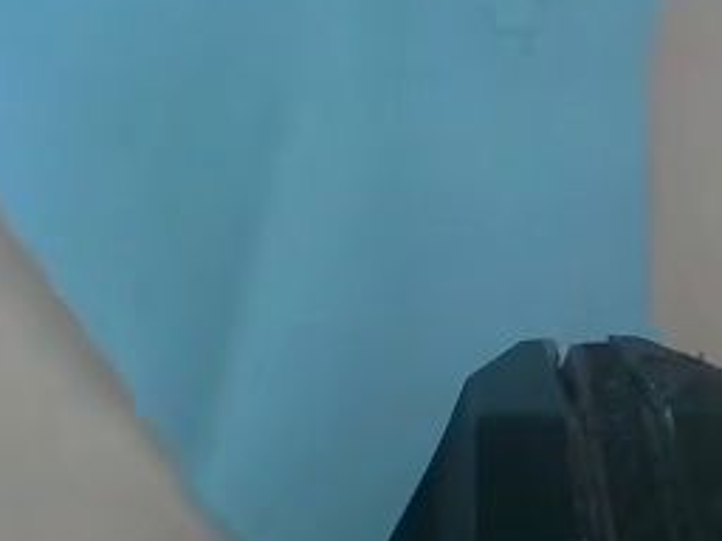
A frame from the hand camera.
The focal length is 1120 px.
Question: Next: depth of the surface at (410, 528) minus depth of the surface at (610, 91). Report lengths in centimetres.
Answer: -4

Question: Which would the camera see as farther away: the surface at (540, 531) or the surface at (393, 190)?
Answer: surface at (393, 190)

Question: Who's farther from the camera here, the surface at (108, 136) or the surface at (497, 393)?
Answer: surface at (108, 136)

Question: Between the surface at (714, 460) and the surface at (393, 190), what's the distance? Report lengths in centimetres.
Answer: 5

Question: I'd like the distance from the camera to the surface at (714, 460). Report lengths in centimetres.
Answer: 6

